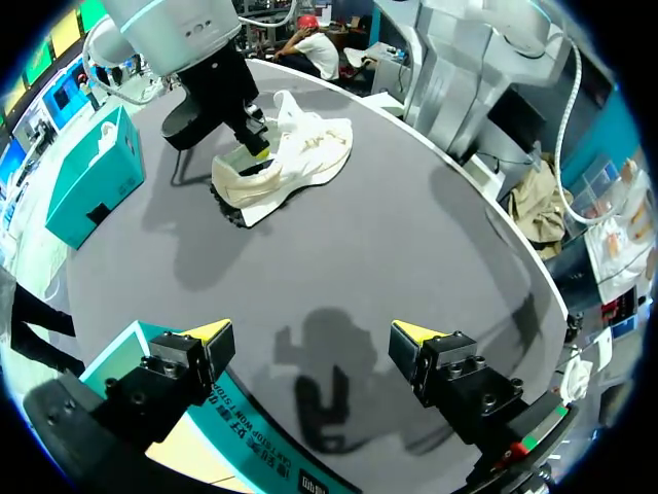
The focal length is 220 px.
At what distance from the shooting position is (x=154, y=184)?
0.38 m

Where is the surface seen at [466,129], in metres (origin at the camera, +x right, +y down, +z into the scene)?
(0.552, -0.449, 0.608)

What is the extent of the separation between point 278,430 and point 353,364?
14.6cm

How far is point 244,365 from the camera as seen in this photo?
9.99 inches

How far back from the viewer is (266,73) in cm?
63.4

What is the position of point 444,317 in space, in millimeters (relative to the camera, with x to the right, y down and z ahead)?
(194, 112, 293)

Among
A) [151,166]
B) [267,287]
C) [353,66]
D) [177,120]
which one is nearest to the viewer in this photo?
[177,120]

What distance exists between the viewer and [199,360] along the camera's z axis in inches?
2.62

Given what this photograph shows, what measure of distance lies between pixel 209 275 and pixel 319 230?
0.621ft

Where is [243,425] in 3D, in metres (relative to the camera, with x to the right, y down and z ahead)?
(-0.087, 0.197, 0.167)

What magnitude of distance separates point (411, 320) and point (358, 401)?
142mm

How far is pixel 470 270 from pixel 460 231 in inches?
3.18

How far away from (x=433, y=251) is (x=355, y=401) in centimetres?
27.0

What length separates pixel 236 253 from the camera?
0.32 meters

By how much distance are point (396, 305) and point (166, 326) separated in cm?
36.1

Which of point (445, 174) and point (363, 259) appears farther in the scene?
point (445, 174)

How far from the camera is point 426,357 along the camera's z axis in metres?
0.07

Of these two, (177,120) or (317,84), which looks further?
(317,84)

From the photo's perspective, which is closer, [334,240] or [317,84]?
[334,240]

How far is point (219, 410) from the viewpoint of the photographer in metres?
0.16

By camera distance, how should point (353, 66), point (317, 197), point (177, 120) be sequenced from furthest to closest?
1. point (353, 66)
2. point (317, 197)
3. point (177, 120)

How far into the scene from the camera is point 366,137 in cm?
45.8

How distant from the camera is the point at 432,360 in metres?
0.06
